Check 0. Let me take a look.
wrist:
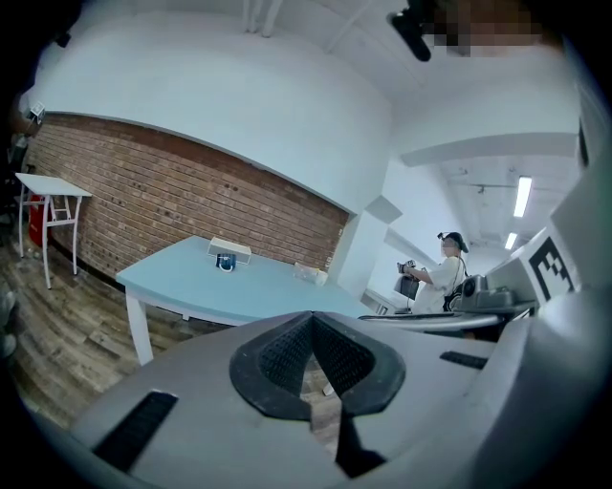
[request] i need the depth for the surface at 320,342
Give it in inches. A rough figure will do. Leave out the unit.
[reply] 4
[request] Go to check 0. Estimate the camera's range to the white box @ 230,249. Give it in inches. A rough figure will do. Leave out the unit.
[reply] 30
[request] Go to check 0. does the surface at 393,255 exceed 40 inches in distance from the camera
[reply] Yes
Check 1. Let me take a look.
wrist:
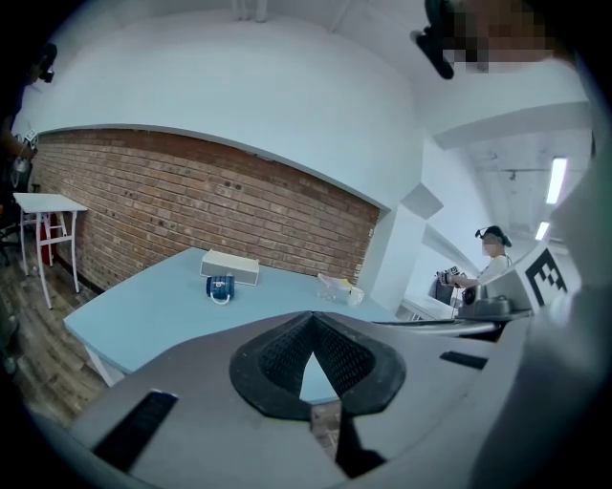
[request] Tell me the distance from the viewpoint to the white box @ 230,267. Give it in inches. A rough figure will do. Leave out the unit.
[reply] 22
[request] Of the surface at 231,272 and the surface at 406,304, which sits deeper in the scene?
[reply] surface at 406,304
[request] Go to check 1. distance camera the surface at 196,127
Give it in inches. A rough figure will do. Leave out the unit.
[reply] 22
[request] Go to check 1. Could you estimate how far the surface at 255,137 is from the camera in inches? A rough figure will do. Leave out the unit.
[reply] 26
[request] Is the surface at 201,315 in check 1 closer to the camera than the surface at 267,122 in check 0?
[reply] Yes
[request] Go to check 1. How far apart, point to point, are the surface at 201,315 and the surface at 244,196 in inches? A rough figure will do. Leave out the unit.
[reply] 28
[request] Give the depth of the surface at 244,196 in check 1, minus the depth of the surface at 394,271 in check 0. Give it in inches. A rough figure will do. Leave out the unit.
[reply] -44
